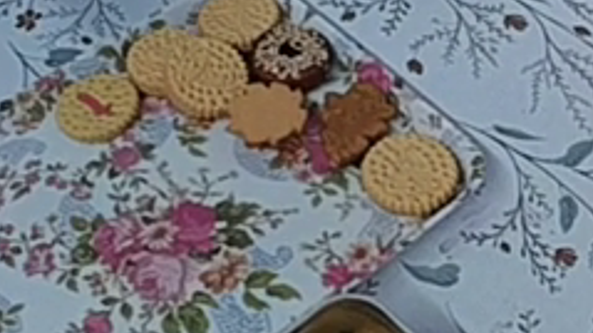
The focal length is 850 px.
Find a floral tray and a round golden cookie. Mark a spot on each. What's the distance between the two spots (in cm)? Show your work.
Floral tray: pixel (55, 282), depth ≈ 39.6 cm
Round golden cookie: pixel (408, 175), depth ≈ 41.6 cm
Difference across the image ≈ 17.9 cm
Depth difference = 41.6 − 39.6 = 2.0 cm
Distance = √(difference across the image² + depth difference²) = √(17.9² + 2.0²) = 18.0 cm
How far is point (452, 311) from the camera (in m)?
0.39
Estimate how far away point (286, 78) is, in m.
0.45
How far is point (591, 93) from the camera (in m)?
0.47
